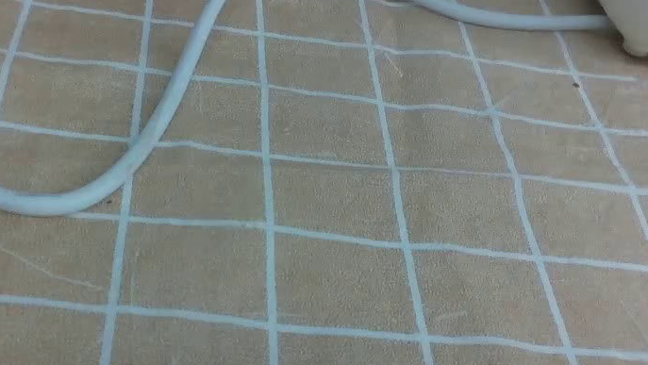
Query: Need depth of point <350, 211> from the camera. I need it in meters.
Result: 0.306 meters, roughly.
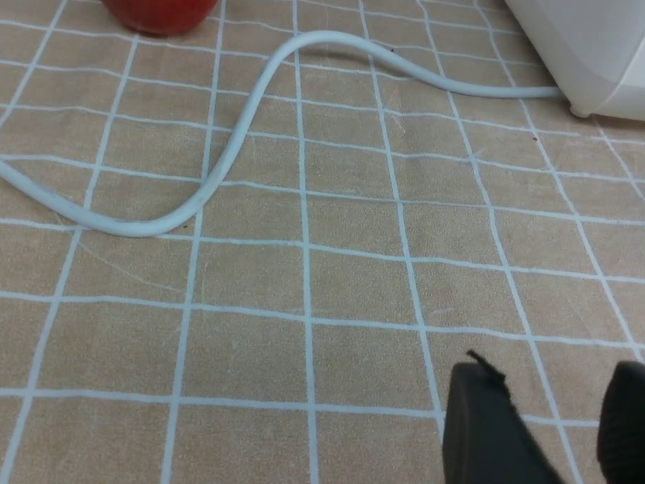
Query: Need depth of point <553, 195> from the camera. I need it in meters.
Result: 0.360 meters, roughly.
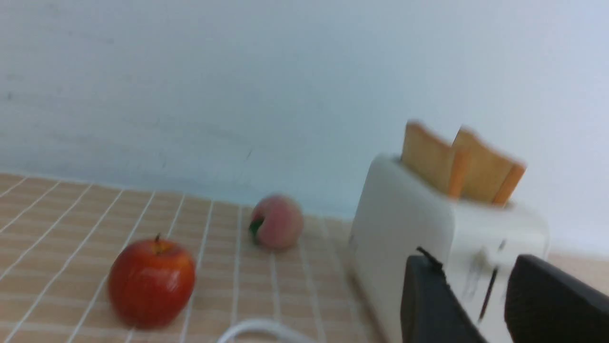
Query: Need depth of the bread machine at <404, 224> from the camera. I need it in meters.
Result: 0.456 meters, roughly.
